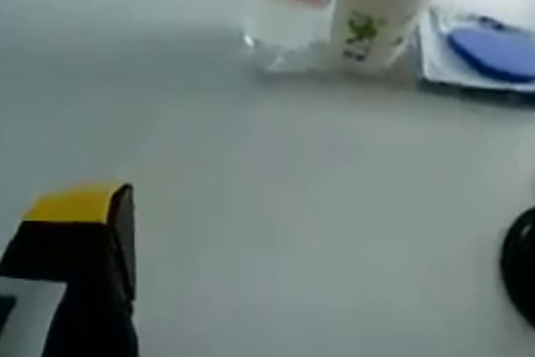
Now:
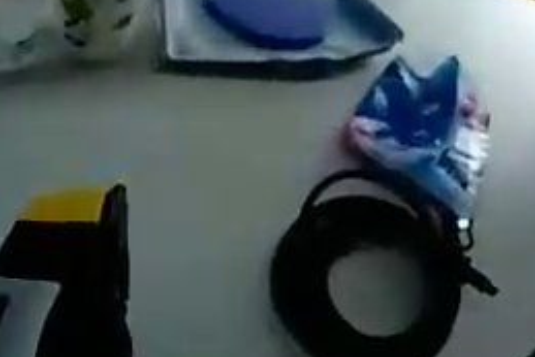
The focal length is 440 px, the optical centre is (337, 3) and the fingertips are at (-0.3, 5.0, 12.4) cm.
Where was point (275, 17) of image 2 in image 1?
[503, 55]
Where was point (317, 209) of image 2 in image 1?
out of view
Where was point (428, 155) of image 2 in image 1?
out of view
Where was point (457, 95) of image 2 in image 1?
out of view
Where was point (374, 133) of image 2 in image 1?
out of view
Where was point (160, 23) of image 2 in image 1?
[417, 49]
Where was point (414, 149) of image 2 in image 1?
out of view
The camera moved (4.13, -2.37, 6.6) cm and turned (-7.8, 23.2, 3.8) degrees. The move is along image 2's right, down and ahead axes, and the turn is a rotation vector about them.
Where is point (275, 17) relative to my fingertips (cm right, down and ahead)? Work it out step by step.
In image 1: (503, 55)
Lens distortion: too large to triangulate
Estimated depth: about 35.7 cm
Right of the camera = (x - centre x) * depth / focal length = (275 - 337) * 35.7 / 440 = -5.0 cm
Down from the camera = (y - centre y) * depth / focal length = (17 - 3) * 35.7 / 440 = 1.1 cm
From the fingertips = (right, down, depth) - fingertips = (-5.0, 1.1, 35.7) - (-0.3, 5.0, 12.4) = (-4.7, -3.9, 23.3) cm
Is that point where the fingertips would close? no
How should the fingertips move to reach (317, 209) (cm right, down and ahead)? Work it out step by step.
In image 1: out of view, so can't triangulate
Estimated depth: about 22.5 cm
Right of the camera: about -1.1 cm
Down from the camera: about 11.4 cm
From the fingertips = (right, down, depth) - fingertips = (-1.1, 11.4, 22.5) - (-0.3, 5.0, 12.4) = (-0.8, 6.4, 10.1) cm
Is that point where the fingertips would close? no
